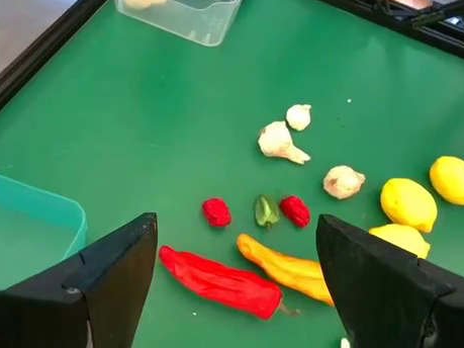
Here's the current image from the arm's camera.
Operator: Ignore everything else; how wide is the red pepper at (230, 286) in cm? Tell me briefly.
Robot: I'd put it at 3.3 centimeters.
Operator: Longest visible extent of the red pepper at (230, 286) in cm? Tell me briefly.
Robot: It comes to about 11.8 centimeters.
